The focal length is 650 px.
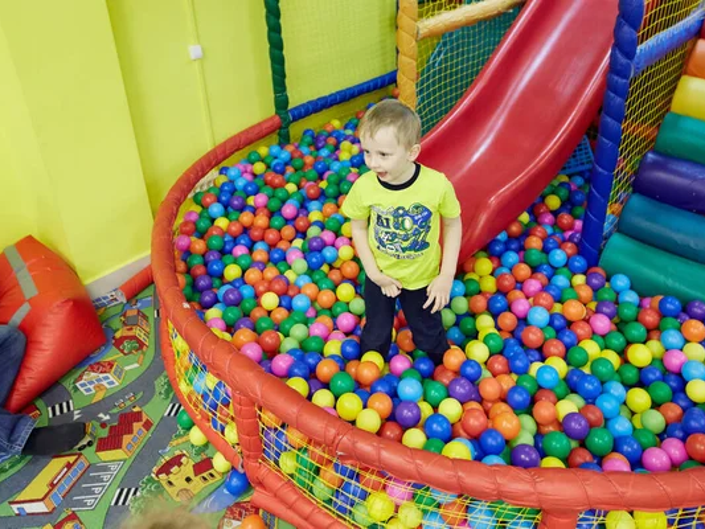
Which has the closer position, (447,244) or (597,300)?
(447,244)

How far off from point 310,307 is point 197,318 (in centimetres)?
77

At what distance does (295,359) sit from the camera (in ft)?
8.51

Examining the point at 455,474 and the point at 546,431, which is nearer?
the point at 455,474

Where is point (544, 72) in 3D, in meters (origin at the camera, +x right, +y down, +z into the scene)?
(0.97, -0.98, 3.30)

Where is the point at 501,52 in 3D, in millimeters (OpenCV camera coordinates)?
(772, -1097, 3365)

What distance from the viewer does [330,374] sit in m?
2.49

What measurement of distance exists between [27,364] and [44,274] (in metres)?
0.41

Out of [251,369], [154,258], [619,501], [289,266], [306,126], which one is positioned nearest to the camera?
[619,501]

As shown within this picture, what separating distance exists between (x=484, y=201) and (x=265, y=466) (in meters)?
1.52

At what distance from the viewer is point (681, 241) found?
113 inches

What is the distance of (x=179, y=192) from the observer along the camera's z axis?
122 inches

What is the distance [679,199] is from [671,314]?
531mm

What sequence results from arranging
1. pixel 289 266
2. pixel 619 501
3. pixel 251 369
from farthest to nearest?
1. pixel 289 266
2. pixel 251 369
3. pixel 619 501

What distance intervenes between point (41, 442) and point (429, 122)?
2654 millimetres

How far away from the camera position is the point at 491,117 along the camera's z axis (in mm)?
3274

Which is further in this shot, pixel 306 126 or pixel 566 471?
pixel 306 126

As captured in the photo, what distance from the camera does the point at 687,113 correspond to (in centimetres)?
291

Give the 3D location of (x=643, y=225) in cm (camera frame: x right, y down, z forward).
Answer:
(133, -18, 297)

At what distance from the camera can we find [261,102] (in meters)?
3.97

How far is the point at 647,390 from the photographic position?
2.50 meters

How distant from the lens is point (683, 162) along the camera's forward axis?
290 cm

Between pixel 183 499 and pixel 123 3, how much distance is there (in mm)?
2221
